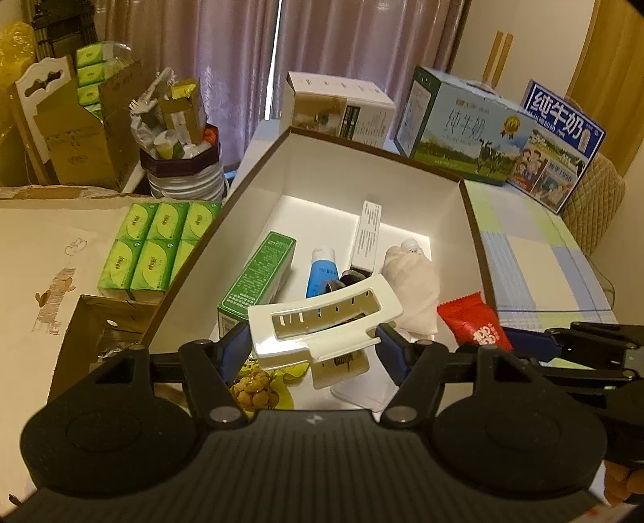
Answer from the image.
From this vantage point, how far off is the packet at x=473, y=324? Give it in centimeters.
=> 15.9 cm
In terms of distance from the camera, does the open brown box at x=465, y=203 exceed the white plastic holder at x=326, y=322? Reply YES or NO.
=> YES
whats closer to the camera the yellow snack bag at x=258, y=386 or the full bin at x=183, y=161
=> The yellow snack bag
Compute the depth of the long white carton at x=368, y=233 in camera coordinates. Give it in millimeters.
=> 354 mm
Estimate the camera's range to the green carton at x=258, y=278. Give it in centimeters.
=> 25.7 cm
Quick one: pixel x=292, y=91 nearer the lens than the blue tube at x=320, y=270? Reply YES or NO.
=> NO
